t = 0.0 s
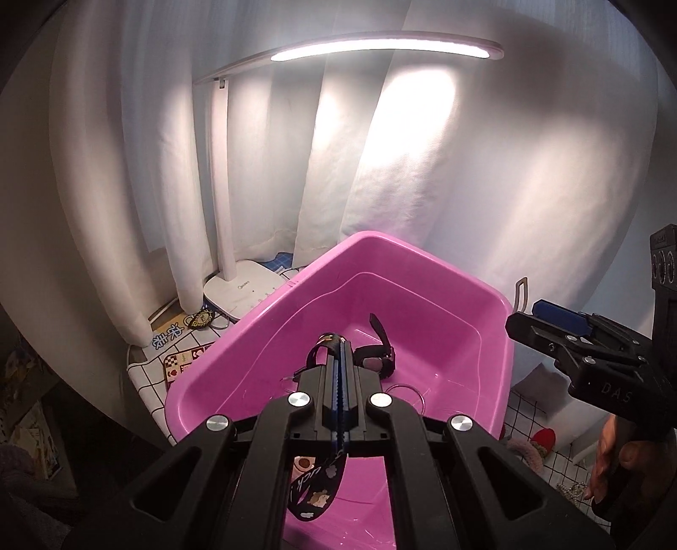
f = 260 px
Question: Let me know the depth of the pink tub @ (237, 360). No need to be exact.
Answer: Depth: 0.23 m.

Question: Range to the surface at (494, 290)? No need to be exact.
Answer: The surface at (494, 290) sits about 0.32 m away.

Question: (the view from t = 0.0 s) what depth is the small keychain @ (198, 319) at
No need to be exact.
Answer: The camera is 0.44 m from the small keychain @ (198, 319).

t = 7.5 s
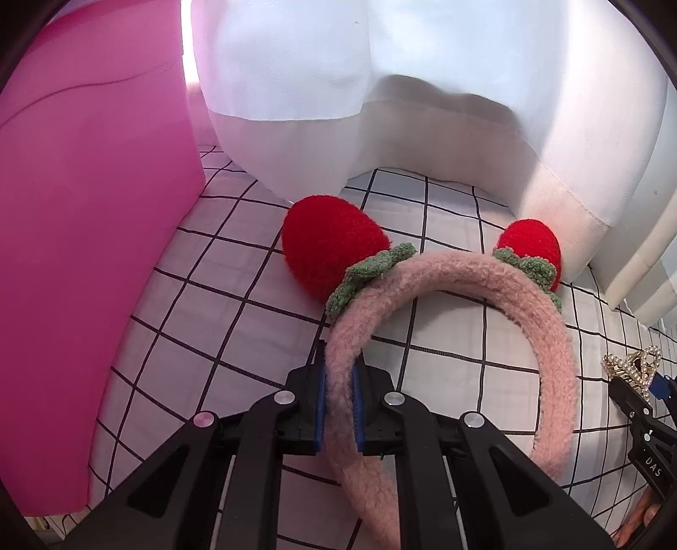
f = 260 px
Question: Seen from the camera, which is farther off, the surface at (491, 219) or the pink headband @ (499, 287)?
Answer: My answer is the surface at (491, 219).

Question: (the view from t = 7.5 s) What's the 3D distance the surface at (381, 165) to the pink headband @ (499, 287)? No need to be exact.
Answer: About 0.15 m.

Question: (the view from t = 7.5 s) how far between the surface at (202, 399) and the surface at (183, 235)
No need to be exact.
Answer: About 0.12 m.

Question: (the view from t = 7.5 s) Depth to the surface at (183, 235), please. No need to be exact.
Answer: It's 0.17 m away.

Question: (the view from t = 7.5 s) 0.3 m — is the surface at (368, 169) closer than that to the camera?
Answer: Yes

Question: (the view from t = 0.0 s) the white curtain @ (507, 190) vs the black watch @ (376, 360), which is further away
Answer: That would be the black watch.

